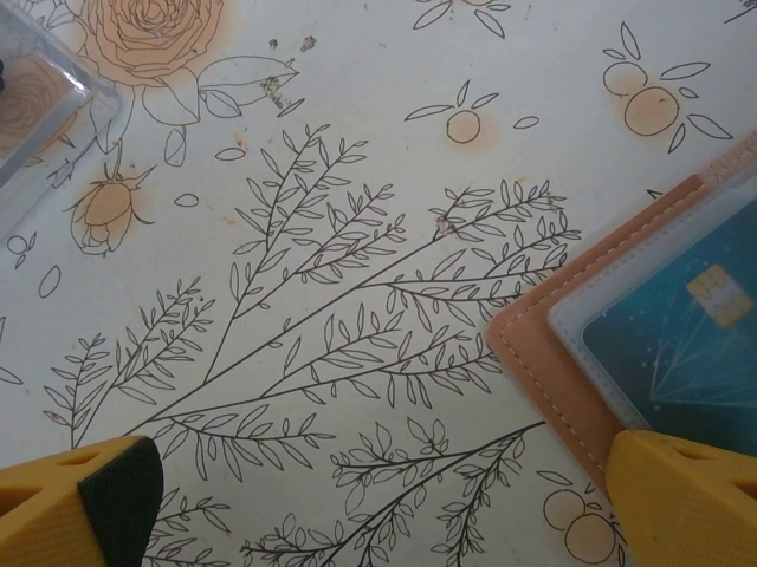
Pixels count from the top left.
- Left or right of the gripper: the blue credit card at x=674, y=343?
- right
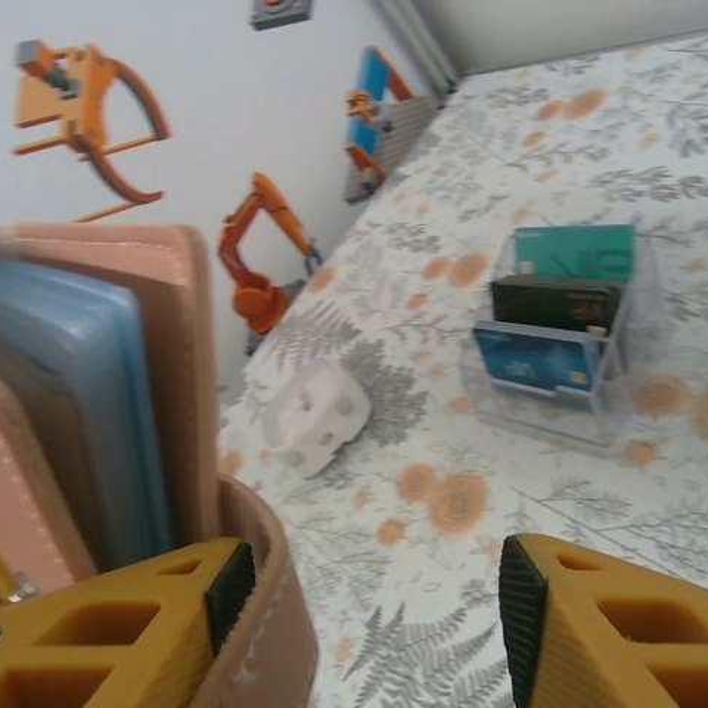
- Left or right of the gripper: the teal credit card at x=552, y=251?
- right
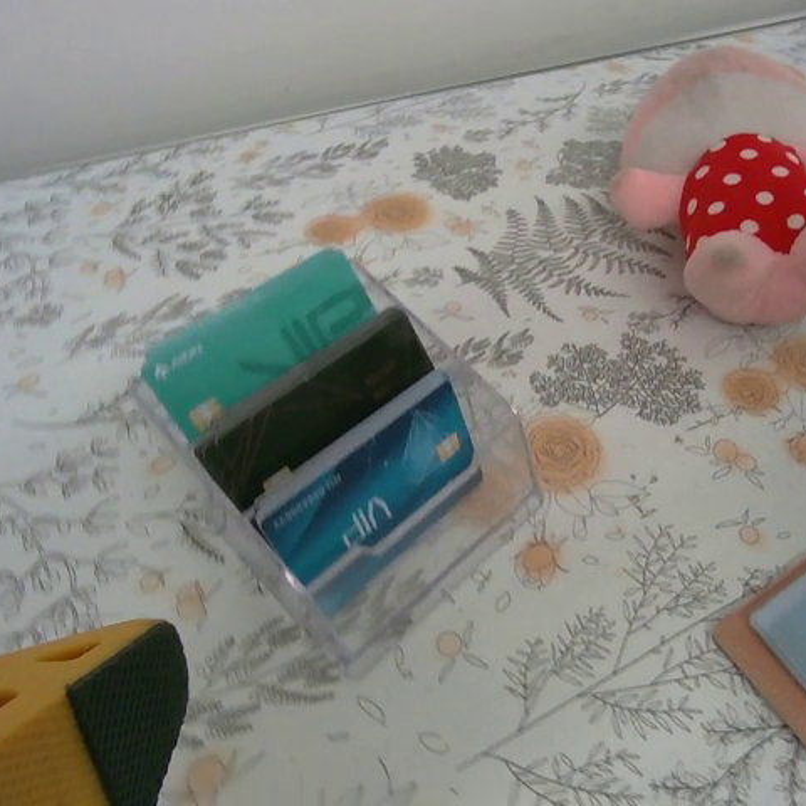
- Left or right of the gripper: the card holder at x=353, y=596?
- left
